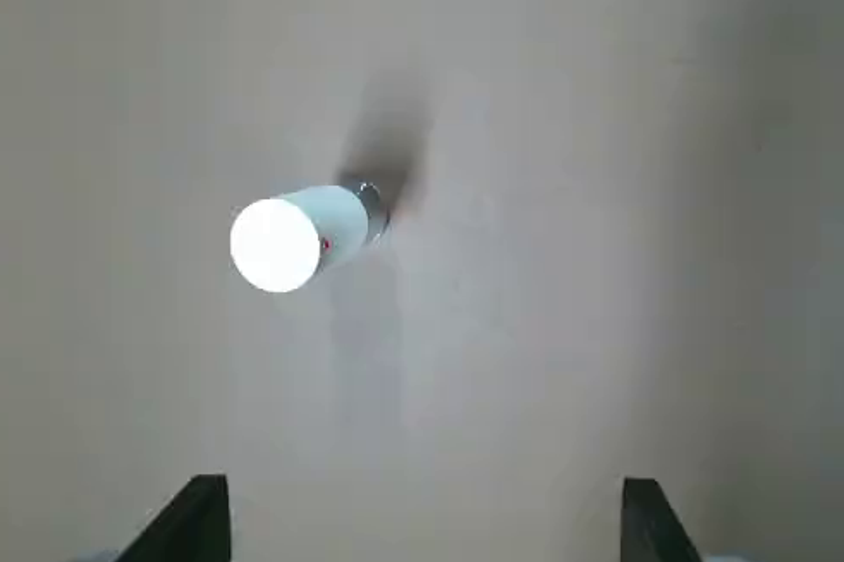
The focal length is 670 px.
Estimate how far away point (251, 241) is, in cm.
41.9
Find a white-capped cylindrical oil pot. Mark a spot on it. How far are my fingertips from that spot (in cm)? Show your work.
Where the fingertips would meet: pixel (430, 487), depth ≈ 15.6 cm
White-capped cylindrical oil pot: pixel (299, 234), depth ≈ 41.5 cm
Forward = object depth − fingertip depth = 41.5 − 15.6 = 25.9 cm
Right of the fingertips ≈ -9.5 cm
Down from the fingertips ≈ -7.3 cm
Straight-line distance = √(forward² + right² + down²) = √(25.9² + (-9.5)² + (-7.3)²) = 28.5 cm
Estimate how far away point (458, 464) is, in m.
0.624
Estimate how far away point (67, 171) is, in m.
0.612
